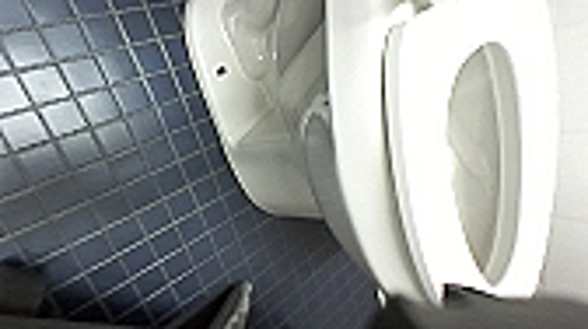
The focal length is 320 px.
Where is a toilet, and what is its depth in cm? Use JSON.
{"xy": [379, 99], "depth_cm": 25.3}
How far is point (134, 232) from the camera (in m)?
0.543
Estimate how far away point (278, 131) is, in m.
0.558
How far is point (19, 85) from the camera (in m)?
0.443
